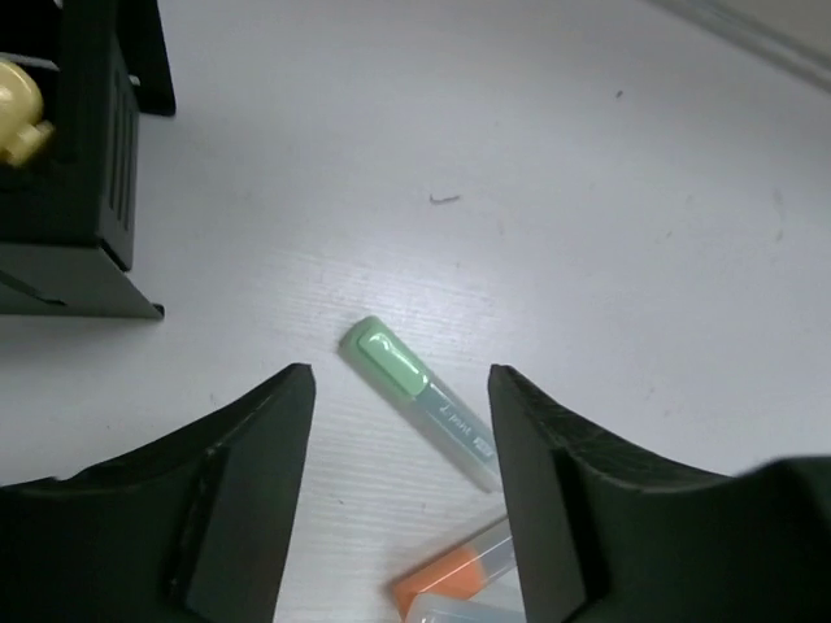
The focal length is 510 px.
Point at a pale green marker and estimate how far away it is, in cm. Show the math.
Pixel: (370, 347)
Opposite edges: (414, 419), (446, 387)
Span in the image = √((446 − 414)² + (419 − 387)²) = 45 px
Actual span ≈ 2.4 cm
Distance from the camera = focal length × actual span ÷ span in the image = 510 × 2.4 ÷ 45 = 27.2 cm
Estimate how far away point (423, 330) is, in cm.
27.5
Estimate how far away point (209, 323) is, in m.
0.24
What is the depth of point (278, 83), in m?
0.27
